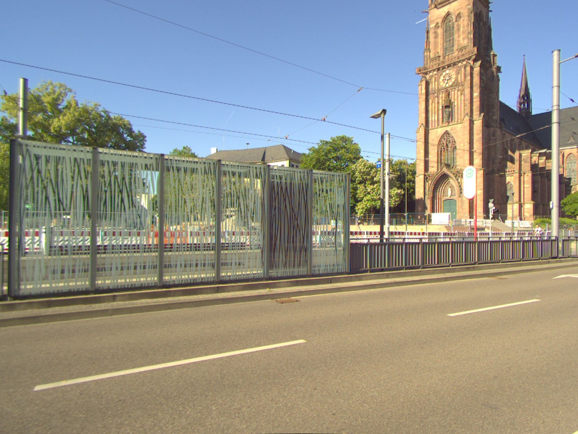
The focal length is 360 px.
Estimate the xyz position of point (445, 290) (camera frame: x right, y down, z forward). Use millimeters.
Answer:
(3711, 1683, 8273)

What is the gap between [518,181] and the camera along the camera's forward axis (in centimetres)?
6792

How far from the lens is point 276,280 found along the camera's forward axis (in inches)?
336

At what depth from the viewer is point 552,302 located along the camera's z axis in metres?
6.91

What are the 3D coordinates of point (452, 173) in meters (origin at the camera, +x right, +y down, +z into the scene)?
(31.19, -7.95, 66.79)

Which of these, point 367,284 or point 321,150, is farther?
point 321,150

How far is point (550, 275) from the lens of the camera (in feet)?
36.3

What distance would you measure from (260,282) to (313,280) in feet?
4.68

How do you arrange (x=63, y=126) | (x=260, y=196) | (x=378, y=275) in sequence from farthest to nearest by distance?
(x=63, y=126), (x=378, y=275), (x=260, y=196)

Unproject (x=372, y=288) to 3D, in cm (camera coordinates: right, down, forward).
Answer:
(209, 172, 884)

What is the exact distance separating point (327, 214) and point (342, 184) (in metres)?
0.97

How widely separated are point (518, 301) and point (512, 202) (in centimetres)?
7178

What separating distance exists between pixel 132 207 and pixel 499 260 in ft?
40.9

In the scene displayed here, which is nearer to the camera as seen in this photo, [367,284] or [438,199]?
[367,284]

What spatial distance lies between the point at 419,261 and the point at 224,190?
6622mm

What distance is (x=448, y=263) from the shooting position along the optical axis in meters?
11.7

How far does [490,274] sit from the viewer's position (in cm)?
1143

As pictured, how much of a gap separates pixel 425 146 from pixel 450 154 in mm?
5211

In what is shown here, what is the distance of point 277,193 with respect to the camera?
885 centimetres

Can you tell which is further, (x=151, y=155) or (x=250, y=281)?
(x=250, y=281)

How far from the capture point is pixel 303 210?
9.18 metres

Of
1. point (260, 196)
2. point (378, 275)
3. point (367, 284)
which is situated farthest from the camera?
point (378, 275)

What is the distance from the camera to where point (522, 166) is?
6795cm
